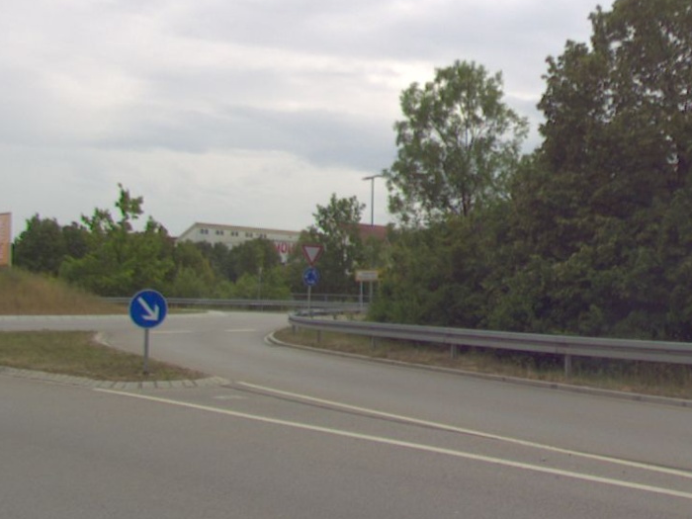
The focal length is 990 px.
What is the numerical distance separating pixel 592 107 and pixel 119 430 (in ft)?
47.9

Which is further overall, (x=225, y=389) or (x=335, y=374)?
(x=335, y=374)

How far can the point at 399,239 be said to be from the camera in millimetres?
32924

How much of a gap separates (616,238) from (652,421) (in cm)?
797

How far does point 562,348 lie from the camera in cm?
1685

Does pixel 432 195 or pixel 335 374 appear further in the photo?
pixel 432 195

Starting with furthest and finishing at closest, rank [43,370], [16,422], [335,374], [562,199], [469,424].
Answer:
[562,199], [335,374], [43,370], [16,422], [469,424]

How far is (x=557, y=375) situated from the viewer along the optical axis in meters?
17.3

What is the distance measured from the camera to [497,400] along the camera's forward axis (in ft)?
44.7

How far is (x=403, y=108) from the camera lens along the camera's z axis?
3244 cm

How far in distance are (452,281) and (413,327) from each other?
173 centimetres

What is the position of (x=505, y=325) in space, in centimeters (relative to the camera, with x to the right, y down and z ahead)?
(331, 132, 2010)

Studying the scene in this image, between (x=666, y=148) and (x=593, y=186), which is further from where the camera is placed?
(x=593, y=186)

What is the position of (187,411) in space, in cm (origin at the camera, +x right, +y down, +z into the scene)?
(-181, 174, 1205)

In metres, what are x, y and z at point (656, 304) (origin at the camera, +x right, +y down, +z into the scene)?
(6.22, 0.88, 19.01)

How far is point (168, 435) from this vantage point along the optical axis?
1032 cm

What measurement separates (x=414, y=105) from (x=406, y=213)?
3.85 meters

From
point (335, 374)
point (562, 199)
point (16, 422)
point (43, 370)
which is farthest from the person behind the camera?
point (562, 199)

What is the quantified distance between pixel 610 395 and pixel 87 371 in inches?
326

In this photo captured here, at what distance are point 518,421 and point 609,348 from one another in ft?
17.8

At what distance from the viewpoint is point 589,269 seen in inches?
744

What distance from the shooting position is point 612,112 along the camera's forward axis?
2028 cm

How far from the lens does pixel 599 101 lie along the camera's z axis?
21.8 meters
